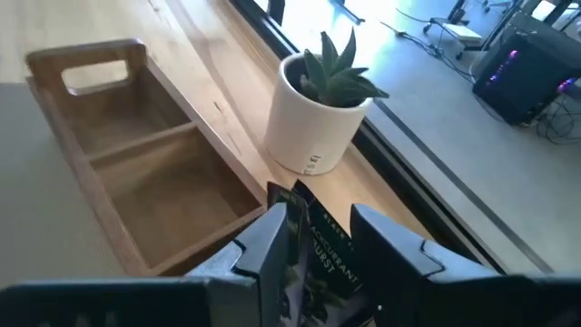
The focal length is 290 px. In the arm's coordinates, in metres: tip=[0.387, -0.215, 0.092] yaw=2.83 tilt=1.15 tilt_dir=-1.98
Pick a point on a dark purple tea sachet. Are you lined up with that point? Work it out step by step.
Dark purple tea sachet: at (318, 250)
Where the gripper would land if lowered straight down: (306, 249)
Error right in the image ≈ 0.006 m
Error up in the image ≈ 0.001 m
Image right, in the arm's axes = (cos(yaw), sin(yaw)) = (cos(2.83), sin(2.83)) = (-0.952, 0.307)
Image up, in the arm's axes = (-sin(yaw), cos(yaw)) = (-0.307, -0.952)
Move = error right × image right + error up × image up = 0.006 × (-0.952, 0.307) + 0.001 × (-0.307, -0.952) = (-0.006, 0.001) m
New position = tip + move = (0.387, -0.215) + (-0.006, 0.001) = (0.381, -0.214) m
Length of the move = √((-0.006)² + 0.001²) = 0.006 m
Lined up (within 0.02 m)? 0.006 < 0.02, so yes
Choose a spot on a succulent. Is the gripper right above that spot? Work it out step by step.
Succulent: at (334, 80)
Where the gripper would land if lowered straight down: (306, 249)
Error right in the image ≈ 0.021 m
Error up in the image ≈ 0.131 m
Image right, in the arm's axes = (cos(yaw), sin(yaw)) = (cos(2.83), sin(2.83)) = (-0.952, 0.307)
Image up, in the arm's axes = (-sin(yaw), cos(yaw)) = (-0.307, -0.952)
Move = error right × image right + error up × image up = 0.021 × (-0.952, 0.307) + 0.131 × (-0.307, -0.952) = (-0.060, -0.118) m
New position = tip + move = (0.387, -0.215) + (-0.060, -0.118) = (0.327, -0.333) m
Length of the move = √((-0.060)² + (-0.118)²) = 0.132 m
Lined up (within 0.02 m)? 0.132 ≥ 0.02, so no
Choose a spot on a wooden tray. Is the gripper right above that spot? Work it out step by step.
Wooden tray: at (145, 185)
Where the gripper would land if lowered straight down: (306, 249)
Error right in the image ≈ -0.097 m
Error up in the image ≈ 0.065 m
Image right, in the arm's axes = (cos(yaw), sin(yaw)) = (cos(2.83), sin(2.83)) = (-0.952, 0.307)
Image up, in the arm's axes = (-sin(yaw), cos(yaw)) = (-0.307, -0.952)
Move = error right × image right + error up × image up = -0.097 × (-0.952, 0.307) + 0.065 × (-0.307, -0.952) = (0.072, -0.092) m
New position = tip + move = (0.387, -0.215) + (0.072, -0.092) = (0.459, -0.307) m
Length of the move = √(0.072² + (-0.092)²) = 0.117 m
Lined up (within 0.02 m)? 0.117 ≥ 0.02, so no
